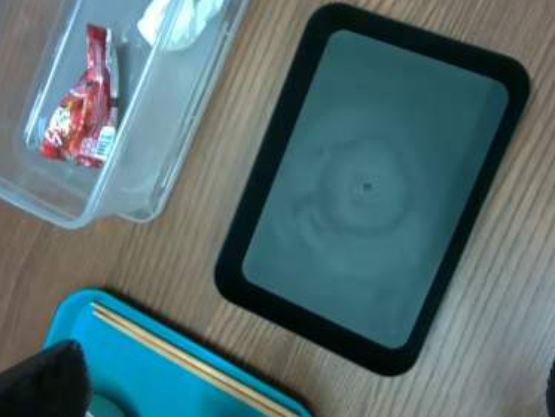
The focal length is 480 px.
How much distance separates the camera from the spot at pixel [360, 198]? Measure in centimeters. 42.6 cm.
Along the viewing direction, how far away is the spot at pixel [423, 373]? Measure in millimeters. 418 mm.
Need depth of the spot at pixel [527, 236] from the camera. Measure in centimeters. 38.6 cm.
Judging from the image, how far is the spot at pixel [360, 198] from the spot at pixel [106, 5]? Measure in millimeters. 324 mm.
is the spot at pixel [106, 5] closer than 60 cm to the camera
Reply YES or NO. YES.
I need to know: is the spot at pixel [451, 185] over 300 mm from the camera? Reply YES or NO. YES.
